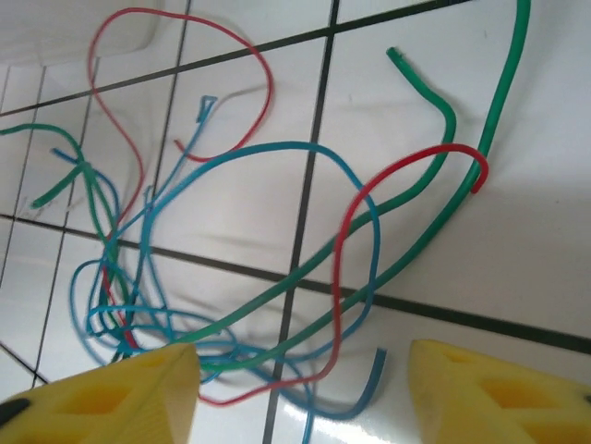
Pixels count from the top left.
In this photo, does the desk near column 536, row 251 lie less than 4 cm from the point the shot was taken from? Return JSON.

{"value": false}

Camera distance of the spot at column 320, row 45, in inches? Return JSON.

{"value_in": 5.7}

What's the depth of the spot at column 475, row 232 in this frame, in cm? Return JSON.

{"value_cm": 10.4}

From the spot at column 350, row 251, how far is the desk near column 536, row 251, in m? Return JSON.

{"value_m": 0.054}

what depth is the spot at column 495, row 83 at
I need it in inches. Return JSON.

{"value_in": 4.2}

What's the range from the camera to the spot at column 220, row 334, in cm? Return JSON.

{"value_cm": 15.4}

